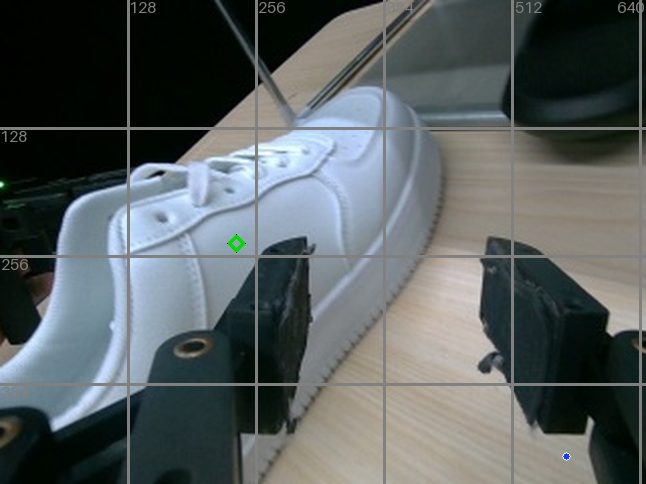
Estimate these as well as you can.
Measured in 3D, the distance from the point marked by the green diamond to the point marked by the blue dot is 13 cm.
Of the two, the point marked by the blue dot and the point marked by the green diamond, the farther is the point marked by the green diamond.
